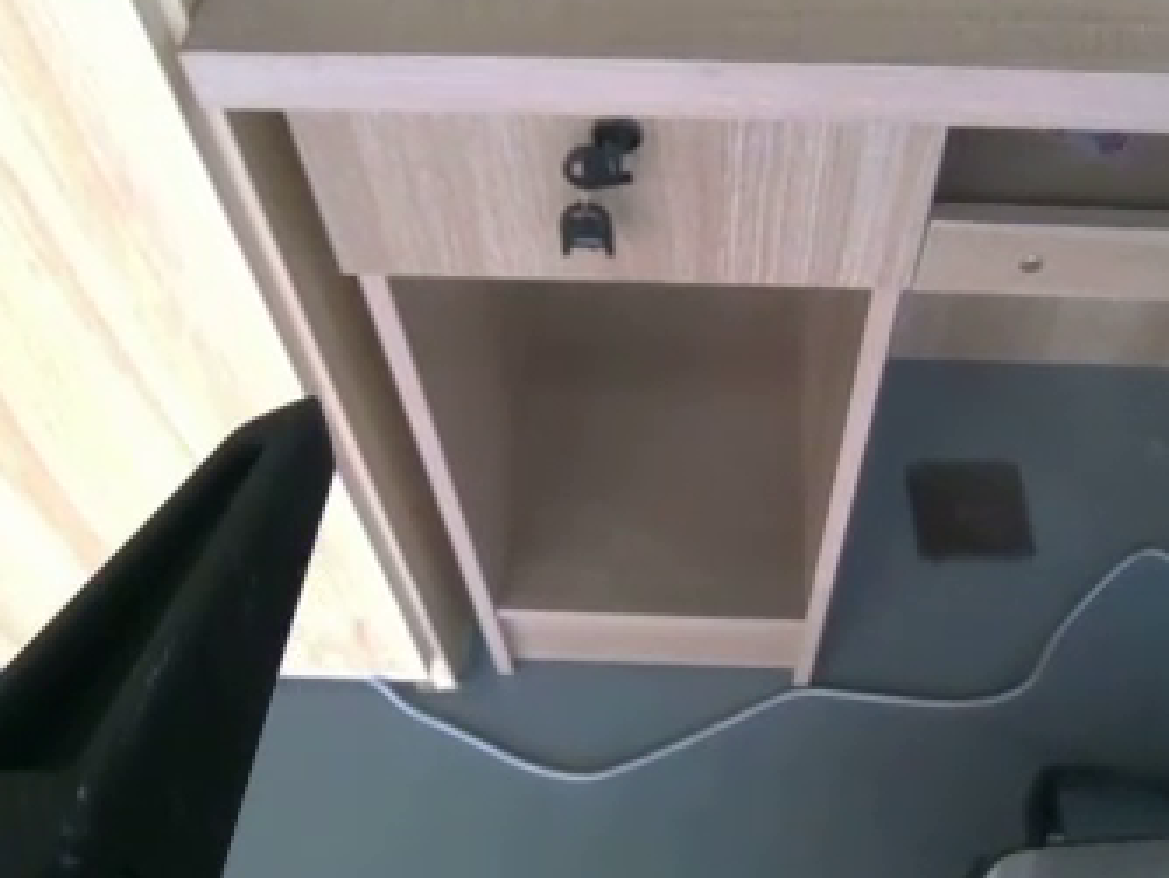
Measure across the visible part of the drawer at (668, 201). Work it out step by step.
Real span: about 29.1 cm
Opposite edges: (315, 193), (927, 207)
Span in the image = sqrt((927 - 315)^2 + (207 - 193)^2) = 612 px
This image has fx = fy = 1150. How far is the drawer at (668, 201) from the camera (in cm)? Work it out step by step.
Depth = focal length * real span / span in the image = 1150 * 29.1 / 612 = 54.7 cm
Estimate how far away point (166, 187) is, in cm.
52.7
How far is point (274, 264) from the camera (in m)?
0.579
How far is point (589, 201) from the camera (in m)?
0.539
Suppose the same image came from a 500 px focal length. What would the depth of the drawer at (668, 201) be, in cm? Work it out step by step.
Depth = focal length * real span / span in the image = 500 * 29.1 / 612 = 23.8 cm
